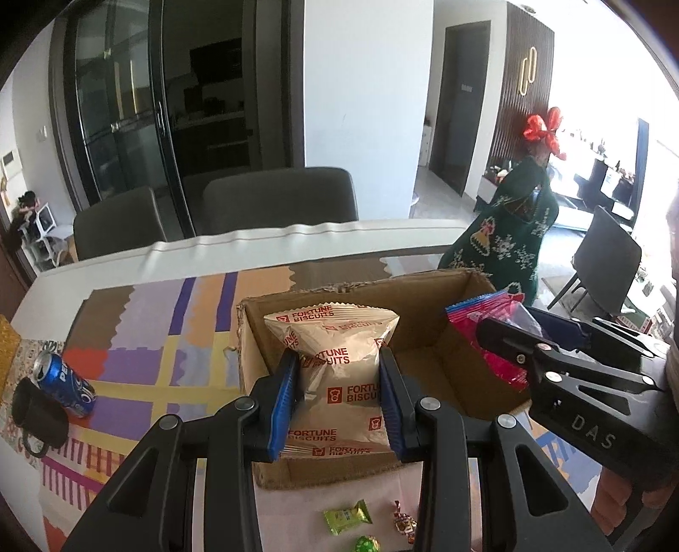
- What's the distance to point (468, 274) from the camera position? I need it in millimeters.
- about 243 millimetres
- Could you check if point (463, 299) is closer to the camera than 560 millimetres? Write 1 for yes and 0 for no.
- 1
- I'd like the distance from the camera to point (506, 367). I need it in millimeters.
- about 135 millimetres
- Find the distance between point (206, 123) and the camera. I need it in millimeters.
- about 2311 millimetres
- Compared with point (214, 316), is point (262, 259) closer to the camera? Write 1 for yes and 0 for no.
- 0
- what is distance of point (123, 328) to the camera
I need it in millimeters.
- about 348 millimetres
